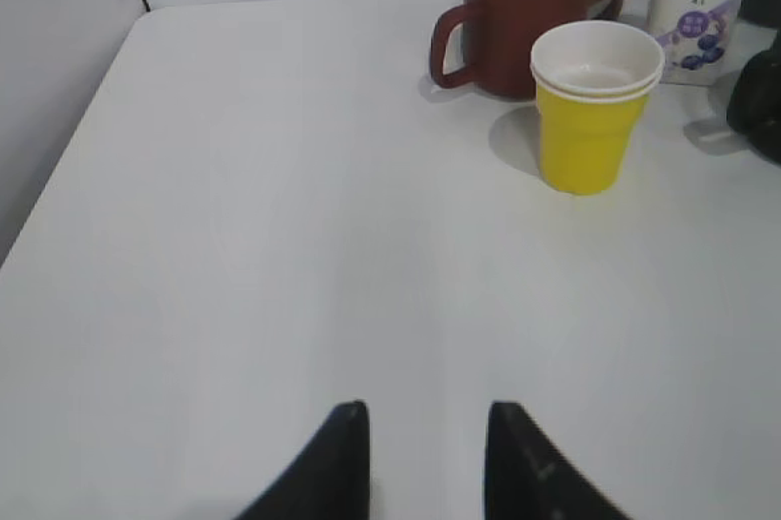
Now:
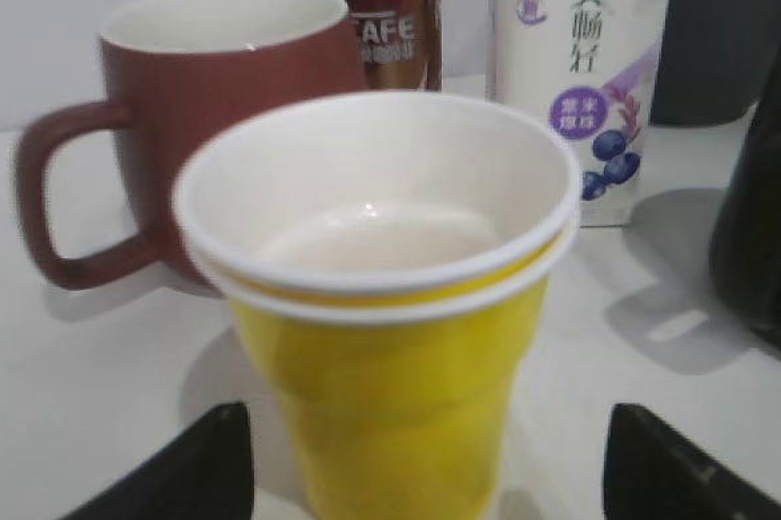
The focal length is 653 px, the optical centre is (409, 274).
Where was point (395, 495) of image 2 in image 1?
[578, 169]
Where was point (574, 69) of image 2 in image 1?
[694, 2]
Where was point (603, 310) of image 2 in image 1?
[683, 126]
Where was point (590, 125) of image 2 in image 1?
[698, 31]
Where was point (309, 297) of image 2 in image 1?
[571, 92]
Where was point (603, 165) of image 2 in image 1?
[702, 52]
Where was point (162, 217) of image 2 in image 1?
[484, 59]
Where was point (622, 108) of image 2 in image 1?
[716, 24]
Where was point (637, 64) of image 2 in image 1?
[728, 2]
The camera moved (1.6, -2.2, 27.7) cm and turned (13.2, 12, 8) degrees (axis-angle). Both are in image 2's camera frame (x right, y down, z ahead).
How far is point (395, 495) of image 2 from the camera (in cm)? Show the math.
In image 1: (578, 169)
Lens distortion: small
Corrected for the turn = (578, 169) rotated by (-13.2, -12, -8) degrees = (431, 309)
Shift in y = 309 - 495 = -186 px
Pixels from centre = 309 - 274 = 35 px
Depth = (focal length · move down - pixels from centre · move ahead) / shift = (653 · (-2.2) - 35 · 27.7) / (-186) = (-1436.6 - 969.5) / (-186) = -2406.1 / (-186) = 12.9 cm
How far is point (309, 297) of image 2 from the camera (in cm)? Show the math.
In image 1: (571, 92)
Lens distortion: small
Corrected for the turn = (571, 92) rotated by (-13.2, -12, -8) degrees = (413, 239)
Shift in x = 413 - 309 = 104 px
Pixels from centre = 413 - 409 = 4 px
Depth = (focal length · move right - pixels from centre · move ahead) / shift = (653 · 1.6 - 4 · 27.7) / 104 = (1044.8 - 110.8) / 104 = 934 / 104 = 9.0 cm
